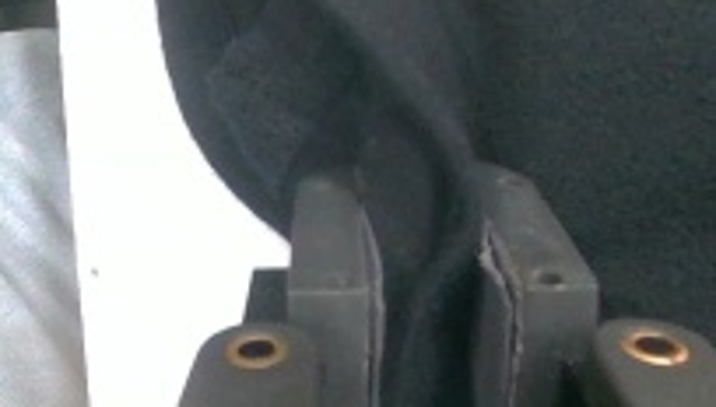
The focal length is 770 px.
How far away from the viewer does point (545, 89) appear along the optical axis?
0.387 feet

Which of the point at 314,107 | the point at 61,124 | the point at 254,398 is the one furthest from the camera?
the point at 61,124

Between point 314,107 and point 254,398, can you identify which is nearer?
point 254,398

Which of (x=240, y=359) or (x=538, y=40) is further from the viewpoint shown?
(x=538, y=40)

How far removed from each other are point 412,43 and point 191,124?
0.036 metres

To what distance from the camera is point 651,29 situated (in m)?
0.120

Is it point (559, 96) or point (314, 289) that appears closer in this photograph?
point (314, 289)

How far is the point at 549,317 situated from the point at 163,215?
6.2 centimetres

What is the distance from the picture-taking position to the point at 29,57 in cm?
27.5

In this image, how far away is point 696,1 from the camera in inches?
4.77

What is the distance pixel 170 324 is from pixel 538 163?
0.060 meters

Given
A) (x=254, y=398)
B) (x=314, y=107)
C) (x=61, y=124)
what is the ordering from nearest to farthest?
(x=254, y=398) → (x=314, y=107) → (x=61, y=124)

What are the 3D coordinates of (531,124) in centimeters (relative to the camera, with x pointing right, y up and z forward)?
(2.6, 1.2, 11.7)

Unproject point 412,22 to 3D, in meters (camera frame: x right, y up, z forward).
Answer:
(0.008, 0.028, 0.116)

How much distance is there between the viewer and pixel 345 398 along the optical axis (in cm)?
7.5

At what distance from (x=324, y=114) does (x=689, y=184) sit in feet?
0.180

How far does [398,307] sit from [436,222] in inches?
0.48

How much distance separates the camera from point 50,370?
205 mm

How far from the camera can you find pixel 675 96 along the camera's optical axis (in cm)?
11.6

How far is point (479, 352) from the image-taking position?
0.285ft

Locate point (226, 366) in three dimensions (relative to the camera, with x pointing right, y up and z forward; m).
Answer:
(-0.012, -0.014, 0.068)

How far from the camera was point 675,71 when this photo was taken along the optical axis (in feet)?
0.385

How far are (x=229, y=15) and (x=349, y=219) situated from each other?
0.048 meters
